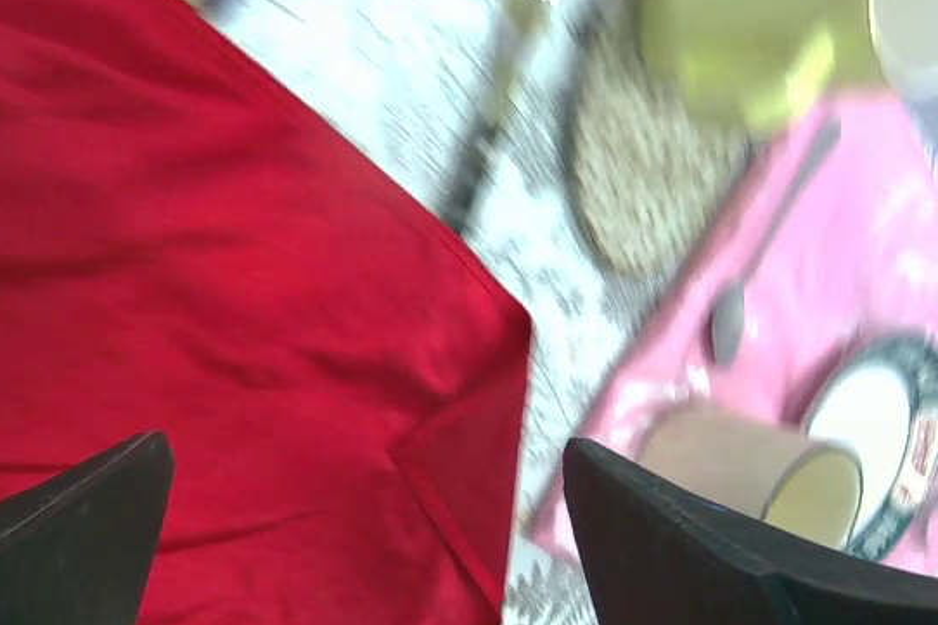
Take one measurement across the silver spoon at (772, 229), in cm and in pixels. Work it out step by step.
Real span ≈ 15.5 cm
Edges: (713, 353), (822, 124)
Span in the image = √((822 − 713)² + (353 − 124)²) = 254 px
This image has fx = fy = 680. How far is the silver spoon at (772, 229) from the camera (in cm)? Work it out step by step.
Distance = focal length × real span / span in the image = 680 × 15.5 / 254 = 41.5 cm
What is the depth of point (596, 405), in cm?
37.6
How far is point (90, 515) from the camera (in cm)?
10.9
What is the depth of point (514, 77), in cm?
30.5
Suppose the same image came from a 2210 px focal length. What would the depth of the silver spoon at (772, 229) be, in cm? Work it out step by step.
Distance = focal length × real span / span in the image = 2210 × 15.5 / 254 = 134.9 cm
